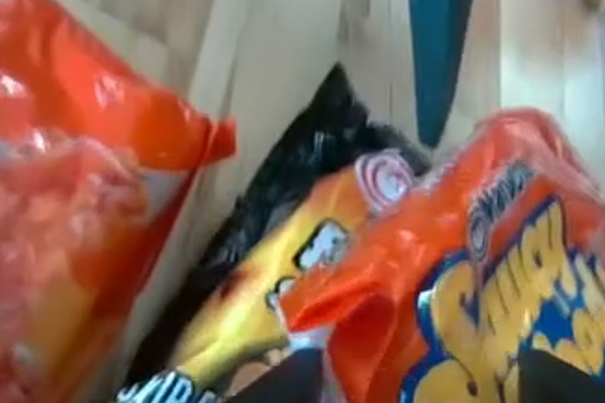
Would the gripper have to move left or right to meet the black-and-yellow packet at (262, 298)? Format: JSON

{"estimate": "left"}

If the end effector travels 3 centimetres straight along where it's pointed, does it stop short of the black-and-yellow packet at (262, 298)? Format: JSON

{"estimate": false}

